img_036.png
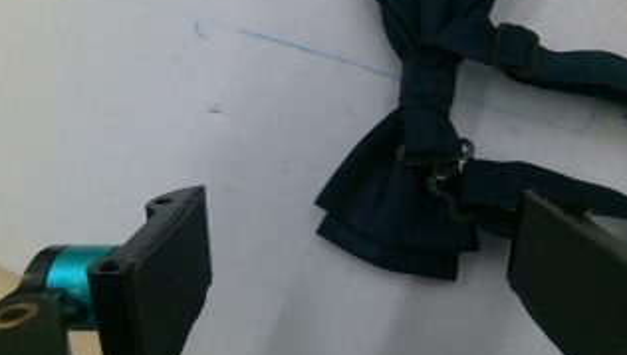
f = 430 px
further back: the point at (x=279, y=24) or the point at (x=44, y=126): the point at (x=44, y=126)
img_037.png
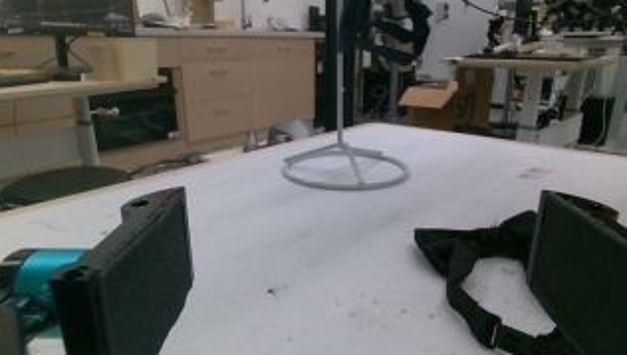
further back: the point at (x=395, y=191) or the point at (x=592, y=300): the point at (x=395, y=191)
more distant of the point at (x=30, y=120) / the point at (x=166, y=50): the point at (x=166, y=50)
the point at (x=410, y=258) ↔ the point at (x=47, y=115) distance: 2424 mm
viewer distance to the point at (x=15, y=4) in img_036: 202 mm
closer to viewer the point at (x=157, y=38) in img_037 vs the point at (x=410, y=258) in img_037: the point at (x=410, y=258) in img_037
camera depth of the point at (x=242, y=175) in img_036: 167 mm
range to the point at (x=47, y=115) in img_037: 2209 mm
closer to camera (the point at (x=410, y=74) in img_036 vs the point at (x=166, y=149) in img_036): the point at (x=410, y=74) in img_036
